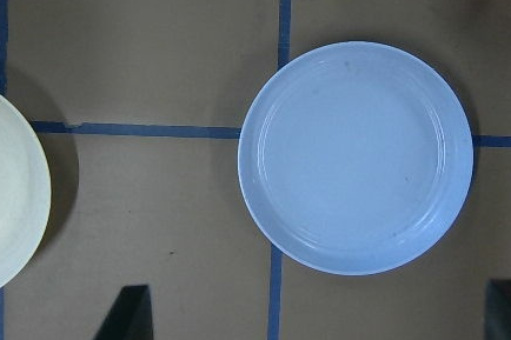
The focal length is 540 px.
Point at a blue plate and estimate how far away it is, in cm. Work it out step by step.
Pixel: (357, 150)
Opposite edges: (238, 158), (472, 158)
Size in pixels = 472 - 238 = 234 px
Physical size ≈ 20.3 cm
Depth = focal length * physical size / size in pixels = 540 * 20.3 / 234 = 46.8 cm
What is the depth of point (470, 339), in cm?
49.9
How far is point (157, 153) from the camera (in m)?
0.483
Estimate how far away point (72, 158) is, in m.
0.481
